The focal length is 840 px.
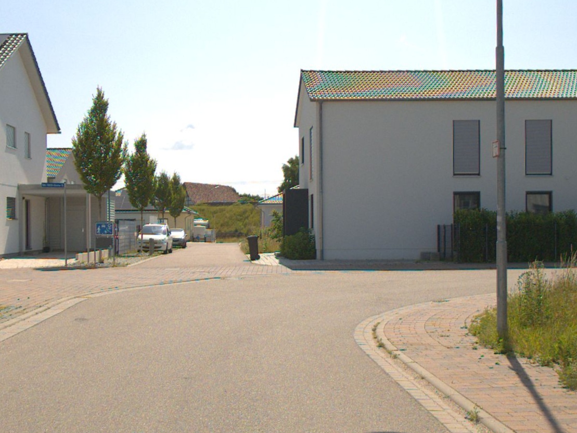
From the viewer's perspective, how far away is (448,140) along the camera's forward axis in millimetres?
33422

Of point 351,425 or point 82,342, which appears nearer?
point 351,425

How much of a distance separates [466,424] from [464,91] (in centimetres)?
2882

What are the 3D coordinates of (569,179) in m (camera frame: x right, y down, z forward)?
(11.07, -1.40, 33.73)

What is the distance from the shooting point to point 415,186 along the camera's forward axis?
109ft

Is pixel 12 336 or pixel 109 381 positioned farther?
pixel 12 336

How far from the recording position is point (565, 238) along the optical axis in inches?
1219

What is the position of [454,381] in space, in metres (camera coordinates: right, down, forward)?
(1.72, 1.62, 8.74)

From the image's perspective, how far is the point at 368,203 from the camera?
3318 cm

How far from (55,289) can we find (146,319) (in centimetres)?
620

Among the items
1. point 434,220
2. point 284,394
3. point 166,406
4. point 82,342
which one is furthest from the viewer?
point 434,220

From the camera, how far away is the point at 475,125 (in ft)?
110

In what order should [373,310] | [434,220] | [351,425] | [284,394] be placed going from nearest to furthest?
[351,425] < [284,394] < [373,310] < [434,220]

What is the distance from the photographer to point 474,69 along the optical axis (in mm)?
37756

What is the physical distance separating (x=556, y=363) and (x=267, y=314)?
22.0 ft

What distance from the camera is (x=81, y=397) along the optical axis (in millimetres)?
7514

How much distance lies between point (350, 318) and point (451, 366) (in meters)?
5.33

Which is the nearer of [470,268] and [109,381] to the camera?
[109,381]

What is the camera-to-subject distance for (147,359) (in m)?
9.70

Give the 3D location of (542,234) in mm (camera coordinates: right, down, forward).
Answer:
(9078, 631, 30556)

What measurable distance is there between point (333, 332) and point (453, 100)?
22.2m

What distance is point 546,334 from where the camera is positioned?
10.8 metres

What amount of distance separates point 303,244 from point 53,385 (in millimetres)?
25670
